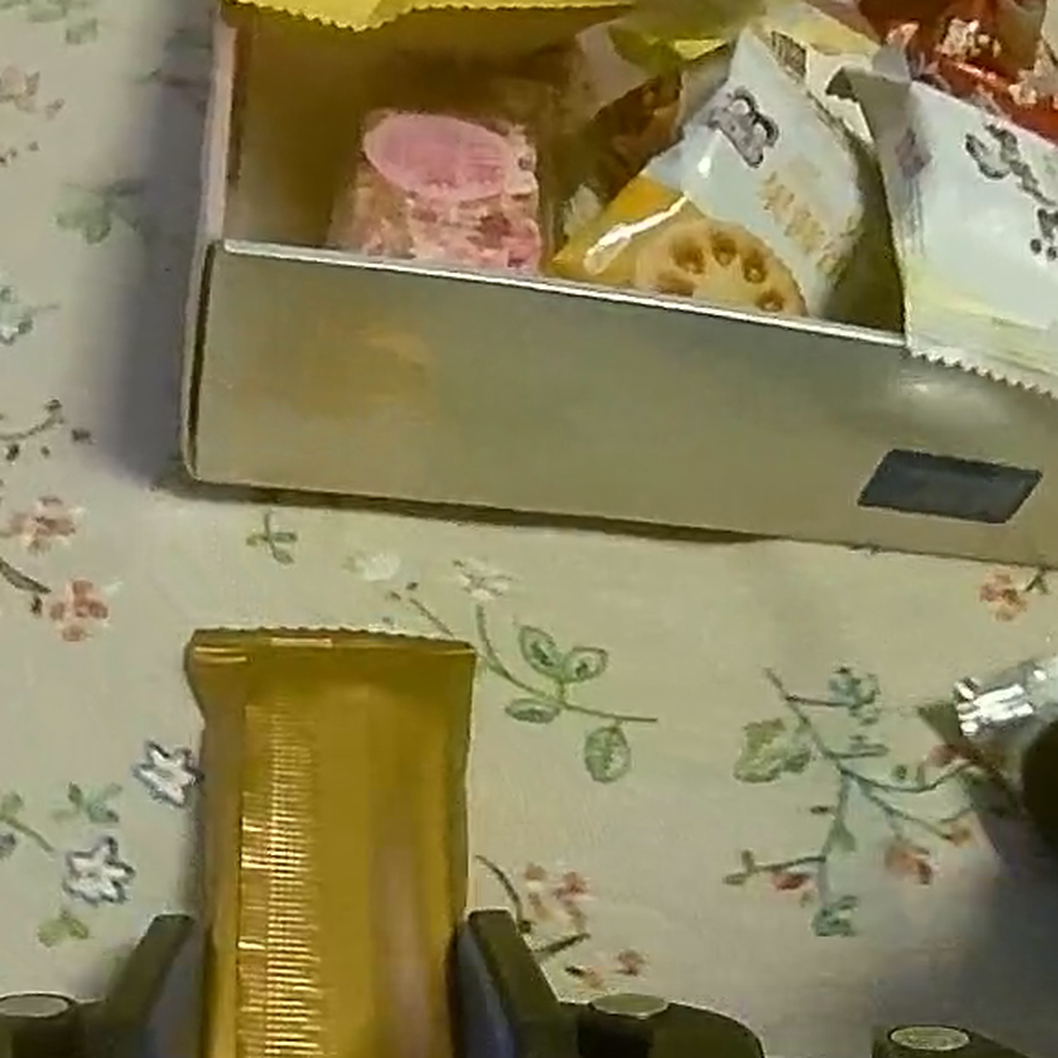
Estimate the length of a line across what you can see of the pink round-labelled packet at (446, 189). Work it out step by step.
Real size ≈ 3.2 cm
Opposite edges: (353, 178), (536, 200)
Apparent size = √((536 − 353)² + (200 − 178)²) = 184 px
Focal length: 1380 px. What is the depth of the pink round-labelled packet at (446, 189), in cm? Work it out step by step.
Distance = focal length × real size ÷ apparent size = 1380 × 3.2 ÷ 184 = 24.0 cm
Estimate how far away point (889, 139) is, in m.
0.222
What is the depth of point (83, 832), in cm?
18.0
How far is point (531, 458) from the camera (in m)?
0.211
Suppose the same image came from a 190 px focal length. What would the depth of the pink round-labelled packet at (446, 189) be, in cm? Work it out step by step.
Distance = focal length × real size ÷ apparent size = 190 × 3.2 ÷ 184 = 3.3 cm
